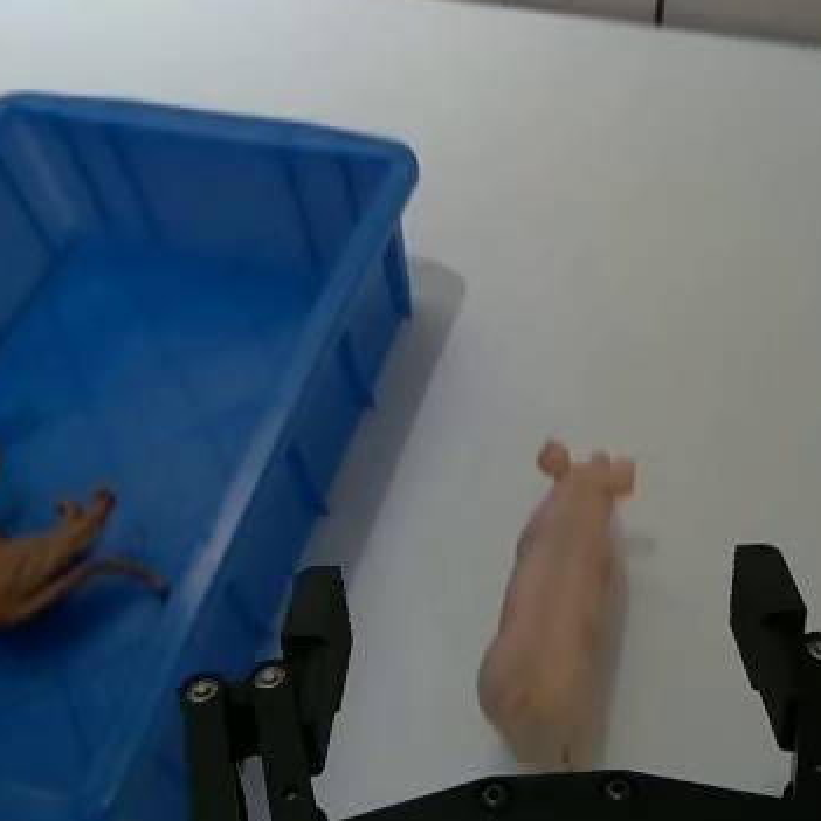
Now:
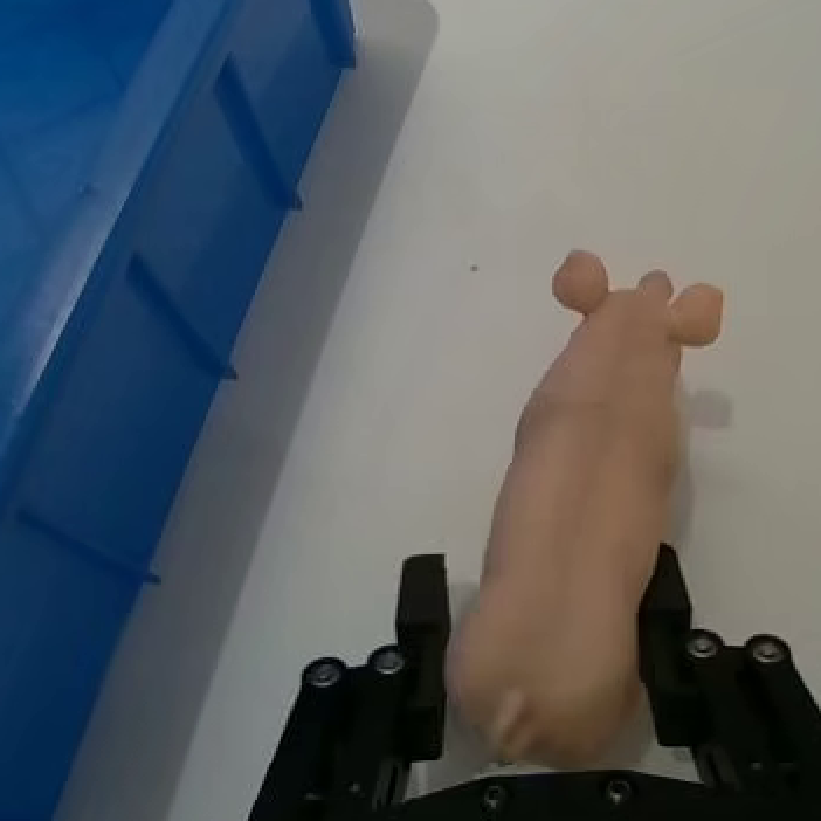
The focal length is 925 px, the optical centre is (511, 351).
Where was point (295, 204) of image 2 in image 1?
[370, 405]
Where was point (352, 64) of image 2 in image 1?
[408, 315]
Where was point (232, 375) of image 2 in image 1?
[326, 513]
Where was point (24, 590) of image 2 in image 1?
[222, 622]
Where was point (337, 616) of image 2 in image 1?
[392, 666]
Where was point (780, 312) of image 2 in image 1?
[683, 482]
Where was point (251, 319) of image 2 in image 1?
[341, 478]
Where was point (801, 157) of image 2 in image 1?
[702, 383]
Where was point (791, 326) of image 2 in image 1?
[690, 491]
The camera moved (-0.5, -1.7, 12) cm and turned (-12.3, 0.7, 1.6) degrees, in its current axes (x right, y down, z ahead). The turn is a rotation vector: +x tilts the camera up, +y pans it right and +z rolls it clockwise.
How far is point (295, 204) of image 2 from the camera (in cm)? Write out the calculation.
Same point in image 1: (370, 405)
Lens distortion: small
Without the rotation = (370, 405) rotated by (12.3, -0.7, -1.6) degrees = (356, 209)
Parallax in x = 356 - 295 = 61 px
Pixels from centre = 356 - 511 = -155 px
Depth = (focal length · move right - pixels from centre · move ahead) / parallax = (925 · (-0.5) - (-155) · 12) / 61 = (-462.5 - (-1860)) / 61 = 1397.5 / 61 = 22.9 cm
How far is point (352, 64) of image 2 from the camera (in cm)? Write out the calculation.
Same point in image 1: (408, 315)
Lens distortion: small
Without the rotation = (408, 315) rotated by (12.3, -0.7, -1.6) degrees = (389, 114)
Parallax in y = 114 - 64 = 50 px
Pixels from centre = 114 - 351 = -237 px
Depth = (focal length · move down - pixels from centre · move ahead) / parallax = (925 · (-1.7) - (-237) · 12) / 50 = (-1572.5 - (-2844)) / 50 = 1271.5 / 50 = 25.4 cm
